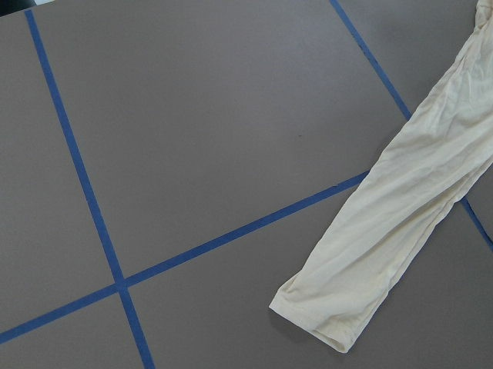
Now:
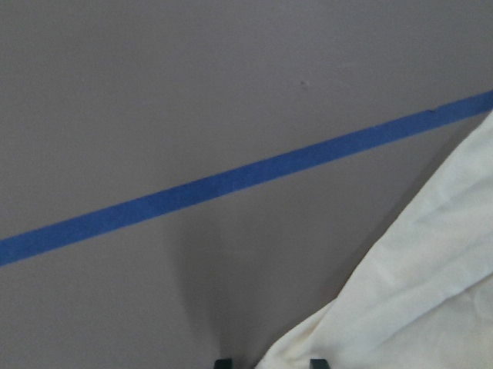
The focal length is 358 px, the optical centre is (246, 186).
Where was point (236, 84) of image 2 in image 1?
[252, 188]
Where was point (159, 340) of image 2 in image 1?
[235, 289]
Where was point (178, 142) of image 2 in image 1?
[233, 213]
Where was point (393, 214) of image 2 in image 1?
[324, 230]
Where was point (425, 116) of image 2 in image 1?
[332, 189]
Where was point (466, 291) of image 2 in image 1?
[362, 259]
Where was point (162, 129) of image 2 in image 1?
[227, 209]
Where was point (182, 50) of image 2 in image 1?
[231, 179]
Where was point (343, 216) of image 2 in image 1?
[303, 233]
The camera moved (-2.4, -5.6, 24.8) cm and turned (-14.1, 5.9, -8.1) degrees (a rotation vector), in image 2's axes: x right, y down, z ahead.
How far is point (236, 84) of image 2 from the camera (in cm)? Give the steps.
In image 1: (252, 188)
Lens distortion: small
With the camera's turn undone = (252, 188) rotated by (14.1, -5.9, 8.1) degrees = (221, 96)
Disparity in x = 221 - 236 = -15 px
Pixels from centre = 221 - 246 = -25 px
Depth = (focal length × move right - pixels from centre × move ahead) / disparity = (358 × (-2.4) - (-25) × 24.8) / (-15) = (-859.2 - (-620)) / (-15) = -239.2 / (-15) = 15.9 cm
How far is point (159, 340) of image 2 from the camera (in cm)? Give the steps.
In image 1: (235, 289)
Lens distortion: small
With the camera's turn undone = (235, 289) rotated by (14.1, -5.9, 8.1) degrees = (191, 194)
Disparity in y = 194 - 340 = -146 px
Pixels from centre = 194 - 186 = 8 px
Depth = (focal length × move down - pixels from centre × move ahead) / disparity = (358 × (-5.6) - 8 × 24.8) / (-146) = (-2004.8 - 198.4) / (-146) = -2203.2 / (-146) = 15.1 cm
